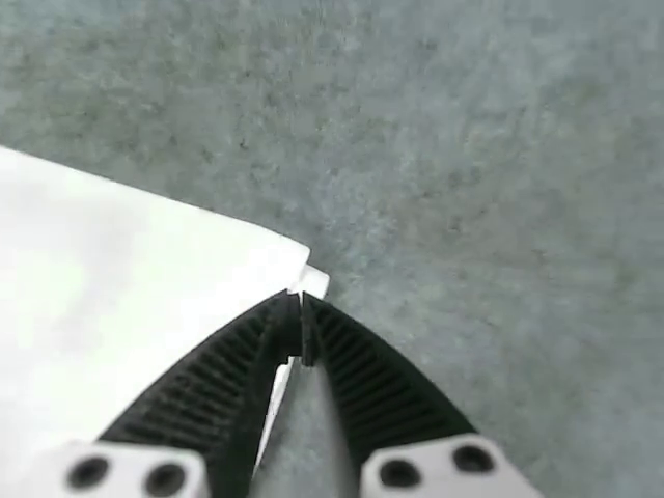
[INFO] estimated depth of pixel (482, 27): 6.8 in.
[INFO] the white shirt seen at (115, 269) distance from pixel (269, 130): 3.1 in.
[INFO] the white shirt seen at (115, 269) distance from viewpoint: 7.1 in.
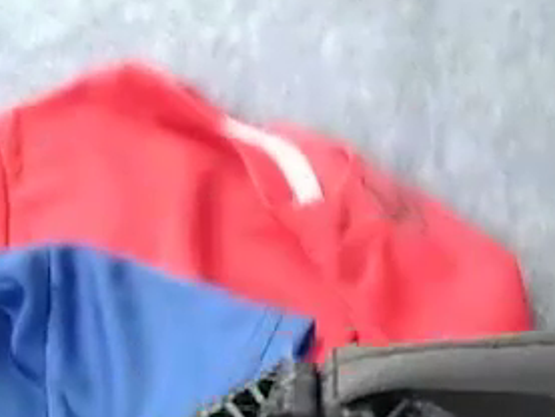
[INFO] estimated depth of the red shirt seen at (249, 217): 13.4 in.
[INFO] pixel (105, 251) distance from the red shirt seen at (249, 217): 2.1 in.
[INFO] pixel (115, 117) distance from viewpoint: 14.7 in.
